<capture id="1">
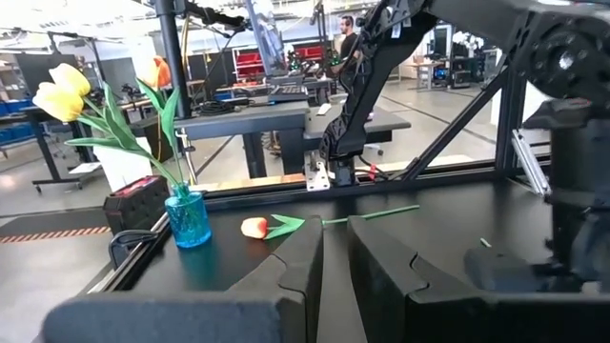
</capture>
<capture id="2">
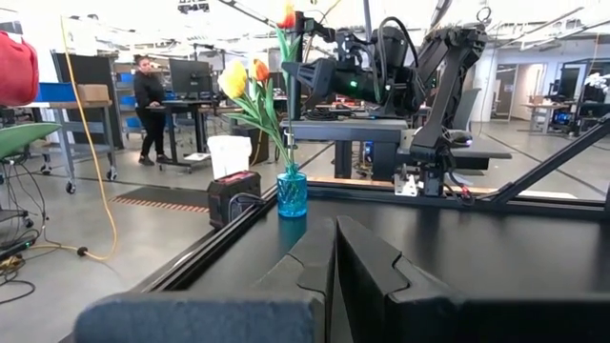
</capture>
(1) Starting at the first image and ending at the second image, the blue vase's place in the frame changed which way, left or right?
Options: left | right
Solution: right
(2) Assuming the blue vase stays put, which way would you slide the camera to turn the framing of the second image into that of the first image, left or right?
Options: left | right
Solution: right
